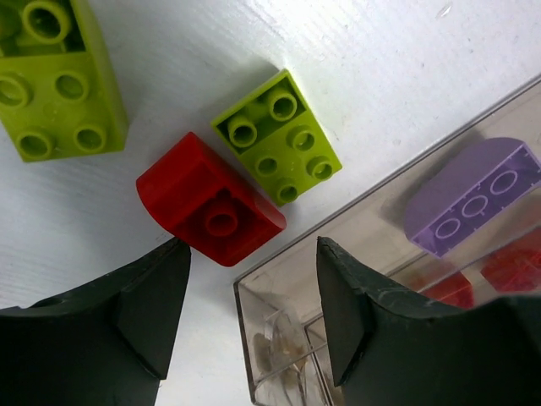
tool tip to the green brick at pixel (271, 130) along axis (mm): 14
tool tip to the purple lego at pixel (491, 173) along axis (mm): 25
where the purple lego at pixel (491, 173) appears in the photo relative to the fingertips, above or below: above
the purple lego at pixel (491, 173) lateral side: right
